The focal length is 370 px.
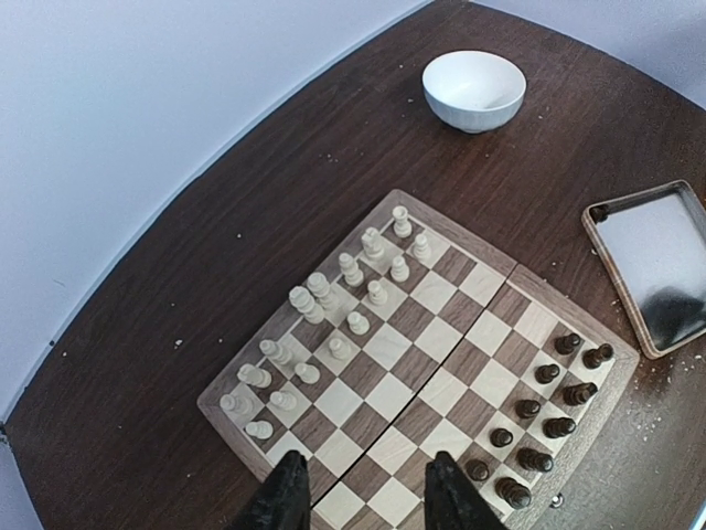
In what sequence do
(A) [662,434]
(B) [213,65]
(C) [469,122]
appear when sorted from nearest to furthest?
(A) [662,434]
(C) [469,122]
(B) [213,65]

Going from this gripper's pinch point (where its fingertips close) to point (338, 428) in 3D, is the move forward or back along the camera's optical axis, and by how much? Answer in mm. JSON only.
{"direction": "forward", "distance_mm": 187}

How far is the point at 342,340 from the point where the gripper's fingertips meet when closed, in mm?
196

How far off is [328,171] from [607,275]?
0.33 m

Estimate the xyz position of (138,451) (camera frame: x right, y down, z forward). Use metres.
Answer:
(-0.243, 0.189, 0.322)

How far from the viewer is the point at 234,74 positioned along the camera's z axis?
44.2 cm

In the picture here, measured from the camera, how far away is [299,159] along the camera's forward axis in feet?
1.45

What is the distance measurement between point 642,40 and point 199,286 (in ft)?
2.51

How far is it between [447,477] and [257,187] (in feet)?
1.38

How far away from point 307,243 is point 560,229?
10.48 inches

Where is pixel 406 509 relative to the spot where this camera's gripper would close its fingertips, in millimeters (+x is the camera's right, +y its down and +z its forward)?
(32, 125, 152)

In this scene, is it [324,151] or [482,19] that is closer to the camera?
[324,151]

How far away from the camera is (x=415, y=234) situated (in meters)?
0.34

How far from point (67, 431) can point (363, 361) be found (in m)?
0.40

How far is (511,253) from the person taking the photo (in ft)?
1.13

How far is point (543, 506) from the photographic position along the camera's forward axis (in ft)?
0.74

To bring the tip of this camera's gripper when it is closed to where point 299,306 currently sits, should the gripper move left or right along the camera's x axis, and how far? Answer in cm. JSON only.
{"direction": "left", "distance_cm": 5.1}

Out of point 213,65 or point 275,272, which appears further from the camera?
point 213,65

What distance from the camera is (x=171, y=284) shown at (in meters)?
0.40

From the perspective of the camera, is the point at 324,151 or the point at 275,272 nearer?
the point at 275,272

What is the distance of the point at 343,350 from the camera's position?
0.955ft

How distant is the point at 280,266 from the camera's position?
15.04 inches

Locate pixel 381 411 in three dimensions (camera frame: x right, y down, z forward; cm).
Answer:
(1.4, 10.7, 28.1)

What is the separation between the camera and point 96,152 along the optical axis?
1.170 feet

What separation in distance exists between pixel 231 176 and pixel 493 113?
1.081 feet

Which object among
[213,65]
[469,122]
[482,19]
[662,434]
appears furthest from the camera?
[482,19]

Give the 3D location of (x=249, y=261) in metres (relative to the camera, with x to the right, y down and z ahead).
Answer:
(-0.123, -0.016, 0.392)
